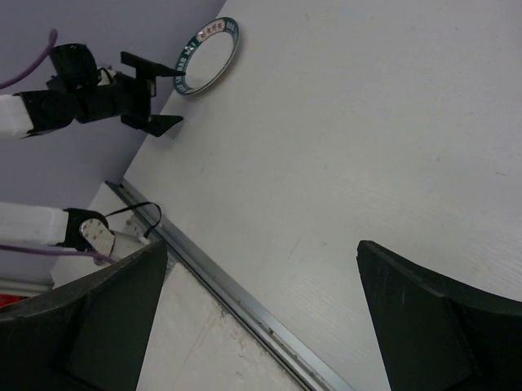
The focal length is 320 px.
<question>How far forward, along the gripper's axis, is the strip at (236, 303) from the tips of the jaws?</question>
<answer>110 millimeters ahead.</answer>
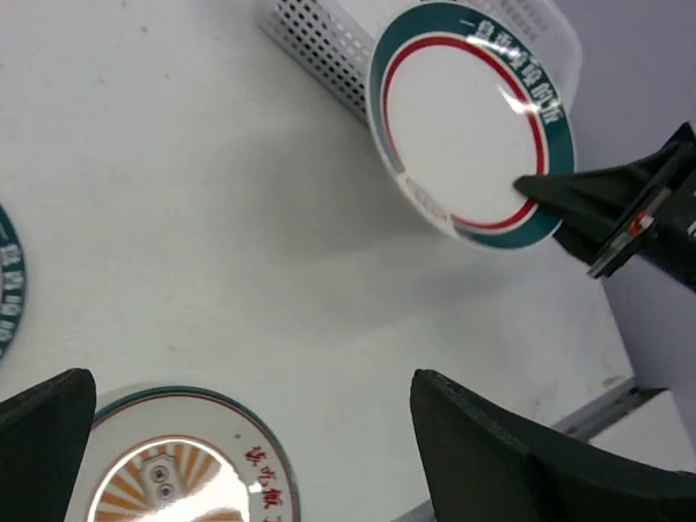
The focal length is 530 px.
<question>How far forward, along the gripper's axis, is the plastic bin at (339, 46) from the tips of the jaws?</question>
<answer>397 millimeters ahead.</answer>
